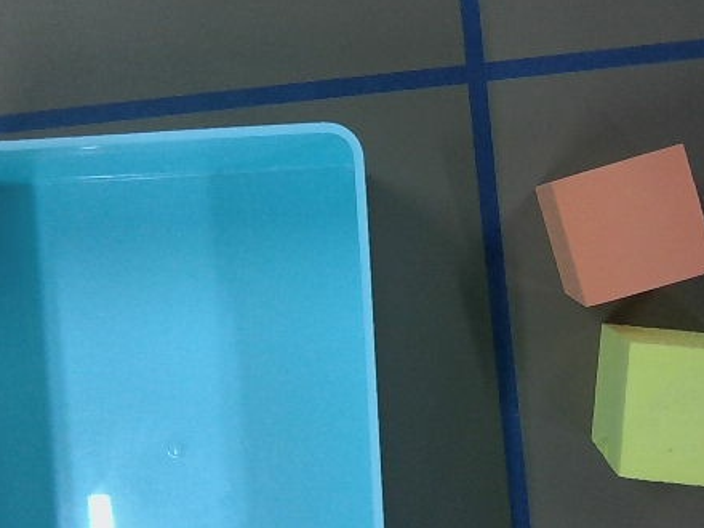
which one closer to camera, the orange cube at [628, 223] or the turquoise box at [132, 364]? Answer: orange cube
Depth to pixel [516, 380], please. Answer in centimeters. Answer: 41
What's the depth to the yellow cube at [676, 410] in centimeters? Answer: 34
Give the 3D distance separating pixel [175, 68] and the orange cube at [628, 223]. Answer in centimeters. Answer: 25
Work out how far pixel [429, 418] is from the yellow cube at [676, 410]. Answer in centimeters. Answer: 13
